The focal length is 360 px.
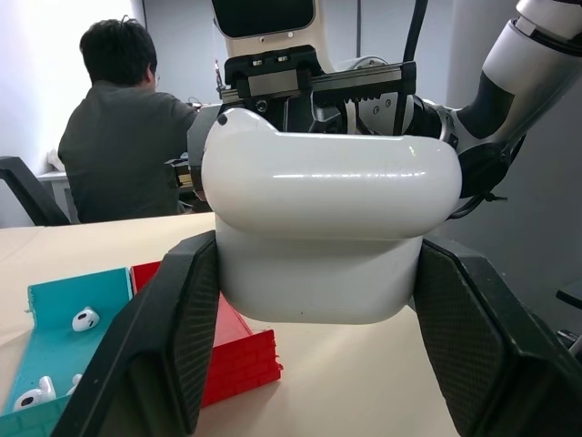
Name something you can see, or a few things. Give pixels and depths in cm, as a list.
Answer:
- blue tray (64, 337): 30.0 cm
- white case (327, 238): 7.7 cm

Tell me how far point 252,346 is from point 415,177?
0.174m

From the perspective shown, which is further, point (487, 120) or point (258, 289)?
point (487, 120)

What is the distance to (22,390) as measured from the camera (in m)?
0.238

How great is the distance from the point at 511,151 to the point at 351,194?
1.039ft

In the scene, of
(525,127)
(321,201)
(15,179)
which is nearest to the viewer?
(321,201)

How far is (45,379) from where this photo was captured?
0.228 meters

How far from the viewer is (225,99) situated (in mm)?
162

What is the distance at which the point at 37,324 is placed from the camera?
31.3 centimetres

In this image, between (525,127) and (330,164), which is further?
(525,127)

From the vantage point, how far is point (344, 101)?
0.527 feet

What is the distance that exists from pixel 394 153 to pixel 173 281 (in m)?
0.052

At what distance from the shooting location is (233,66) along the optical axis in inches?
6.04

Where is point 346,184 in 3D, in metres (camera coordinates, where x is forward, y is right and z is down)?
(0.069, 0.011, -0.007)

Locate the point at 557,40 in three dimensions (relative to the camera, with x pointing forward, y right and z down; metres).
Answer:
(0.241, 0.187, -0.125)

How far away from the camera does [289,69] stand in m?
0.152

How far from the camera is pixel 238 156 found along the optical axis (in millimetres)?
71
